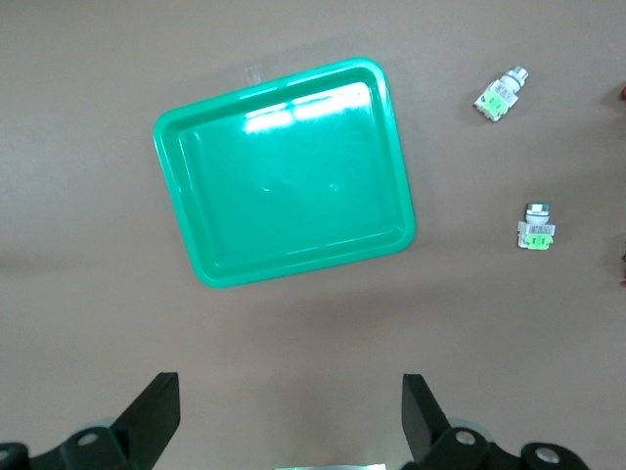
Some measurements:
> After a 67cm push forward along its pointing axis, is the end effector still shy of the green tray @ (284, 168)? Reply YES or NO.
NO
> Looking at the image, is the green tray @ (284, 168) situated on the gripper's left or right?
left
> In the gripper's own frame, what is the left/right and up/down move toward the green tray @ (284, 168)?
3.7cm to the left, then 13.0cm up
